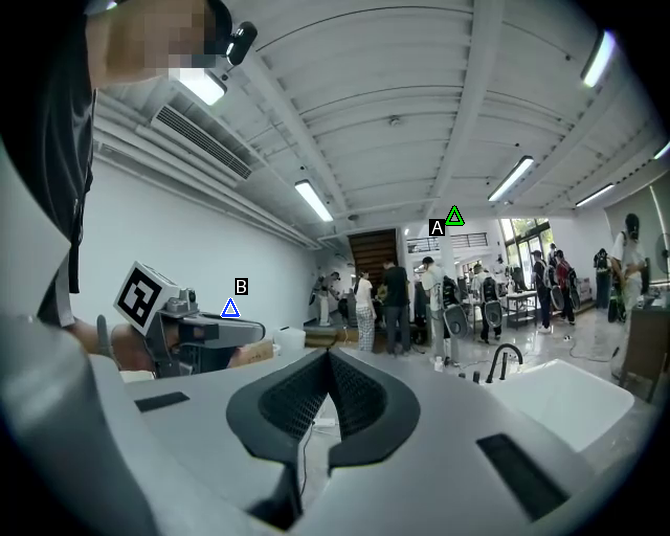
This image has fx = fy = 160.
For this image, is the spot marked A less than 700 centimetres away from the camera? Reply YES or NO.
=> YES.
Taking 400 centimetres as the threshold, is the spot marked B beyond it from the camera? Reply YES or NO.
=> NO.
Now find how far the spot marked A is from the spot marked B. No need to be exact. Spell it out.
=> Four hundred fifty-nine centimetres.
